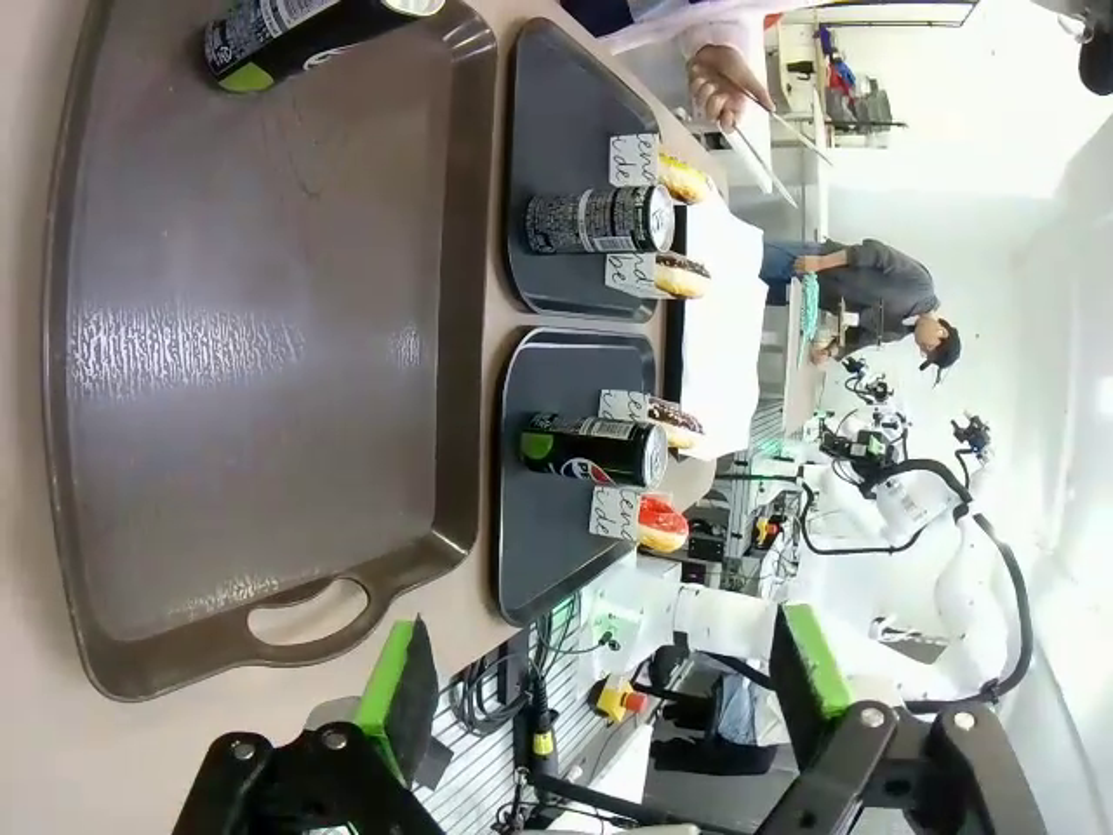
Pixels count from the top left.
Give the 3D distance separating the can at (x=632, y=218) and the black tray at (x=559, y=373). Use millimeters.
Looks like 183mm.
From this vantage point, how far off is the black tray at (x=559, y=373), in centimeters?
It's roughly 57.9cm from the lens.
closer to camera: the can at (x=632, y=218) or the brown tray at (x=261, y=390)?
The brown tray is in front.
